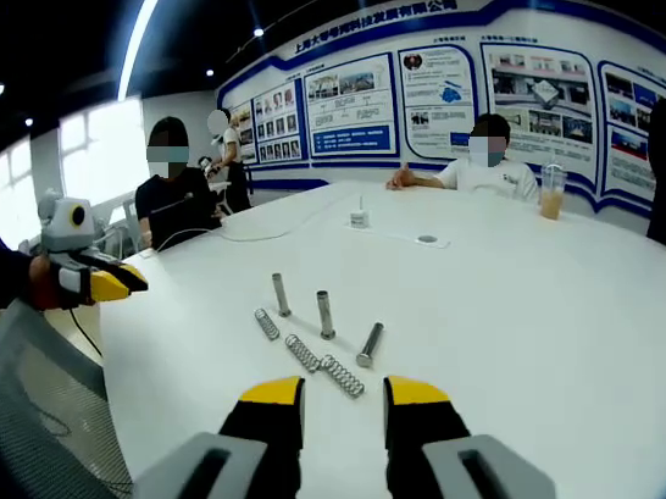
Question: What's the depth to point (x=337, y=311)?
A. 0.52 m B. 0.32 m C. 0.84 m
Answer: B

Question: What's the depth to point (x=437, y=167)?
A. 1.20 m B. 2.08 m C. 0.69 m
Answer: B

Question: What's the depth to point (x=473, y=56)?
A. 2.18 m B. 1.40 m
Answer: B

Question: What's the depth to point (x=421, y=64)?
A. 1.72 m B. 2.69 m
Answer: A

